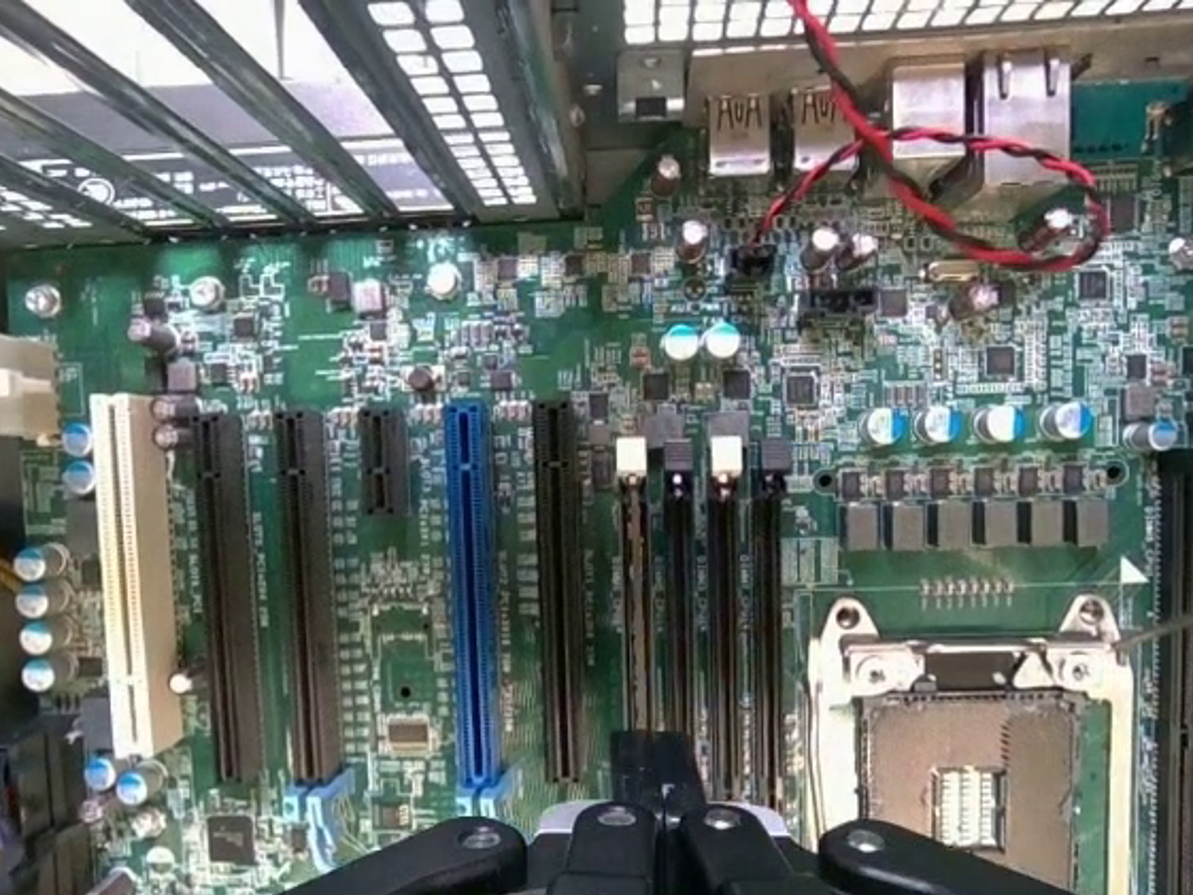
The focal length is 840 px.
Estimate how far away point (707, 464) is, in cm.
19.4
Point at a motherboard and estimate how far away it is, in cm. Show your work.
Pixel: (405, 515)
Opposite edges: (31, 537), (1166, 498)
Span in the image = √((1166 - 31)² + (537 - 498)²) = 1136 px
Physical span ≈ 27.5 cm
Depth = focal length × physical span / span in the image = 840 × 27.5 / 1136 = 20.3 cm
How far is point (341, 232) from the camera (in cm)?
20.1
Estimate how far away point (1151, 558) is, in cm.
19.4
